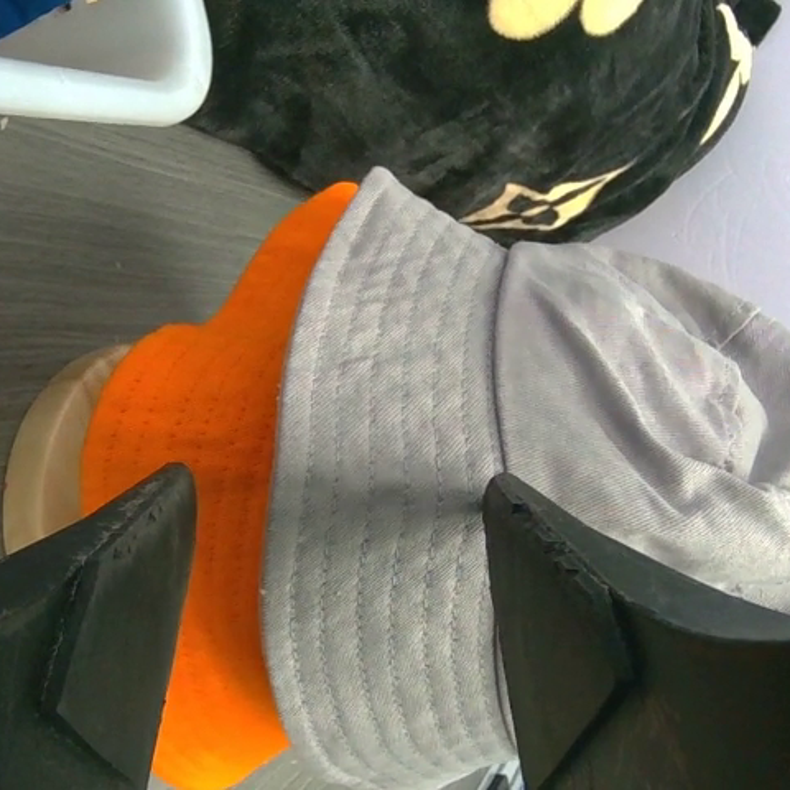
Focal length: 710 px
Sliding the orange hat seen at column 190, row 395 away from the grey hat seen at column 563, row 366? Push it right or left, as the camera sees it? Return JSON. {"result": "left"}
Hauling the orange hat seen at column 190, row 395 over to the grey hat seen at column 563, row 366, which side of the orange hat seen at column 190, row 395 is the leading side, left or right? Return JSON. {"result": "right"}
